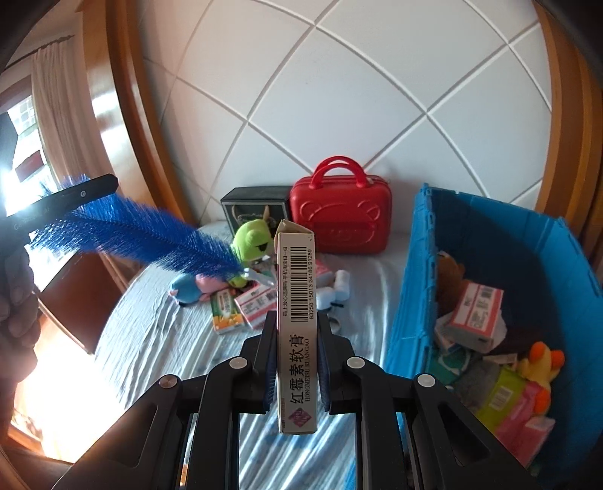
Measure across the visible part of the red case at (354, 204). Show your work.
Actual size ~ 30.5 cm
Edges: (287, 203), (392, 206)
Apparent size = sqrt((392 - 287)**2 + (206 - 203)**2) = 105 px
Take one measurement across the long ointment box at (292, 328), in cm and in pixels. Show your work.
Actual size ~ 1.8 cm
Edges: (277, 328), (316, 328)
Apparent size = 316 - 277 = 39 px
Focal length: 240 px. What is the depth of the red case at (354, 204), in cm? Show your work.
Distance = focal length * actual size / apparent size = 240 * 30.5 / 105 = 69.7 cm
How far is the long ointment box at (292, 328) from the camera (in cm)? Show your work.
Distance = focal length * actual size / apparent size = 240 * 1.8 / 39 = 11.1 cm
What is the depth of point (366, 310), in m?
0.585
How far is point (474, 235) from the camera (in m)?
0.445
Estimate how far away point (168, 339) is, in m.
0.587
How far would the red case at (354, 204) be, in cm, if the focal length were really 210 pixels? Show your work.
Distance = focal length * actual size / apparent size = 210 * 30.5 / 105 = 61.0 cm
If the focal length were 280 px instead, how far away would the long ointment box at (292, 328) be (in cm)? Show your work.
Distance = focal length * actual size / apparent size = 280 * 1.8 / 39 = 12.9 cm
